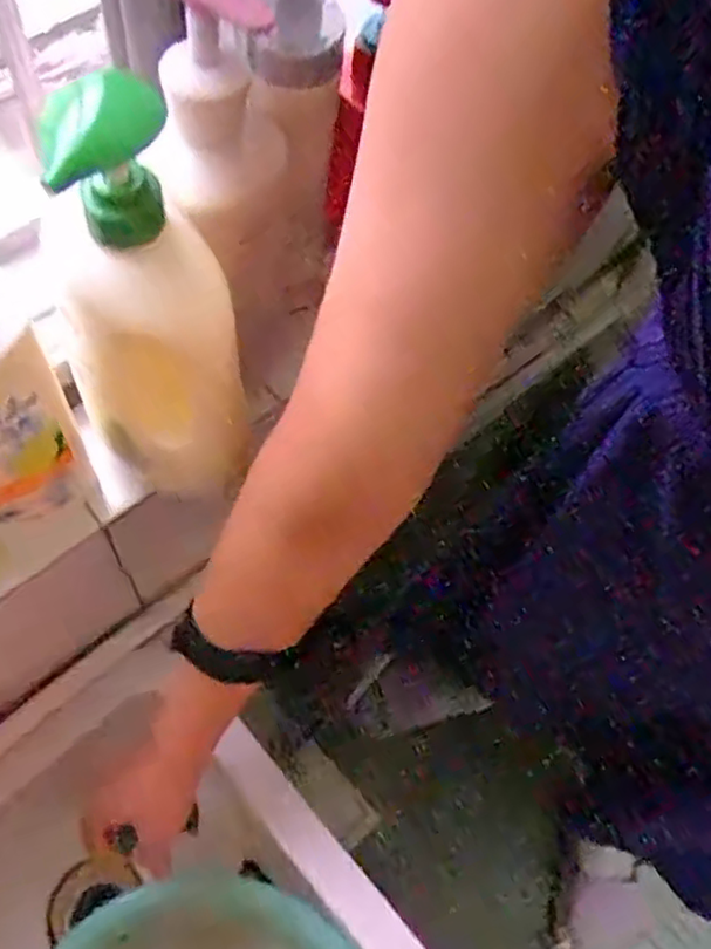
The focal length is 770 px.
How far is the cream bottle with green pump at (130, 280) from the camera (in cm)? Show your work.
Opposite edges: (93, 71), (189, 496)
Real span ≈ 21.8 cm
Apparent span = √((189 - 93)² + (496 - 71)²) = 436 px
Depth = focal length · real span / apparent span = 770 · 21.8 / 436 = 38.5 cm
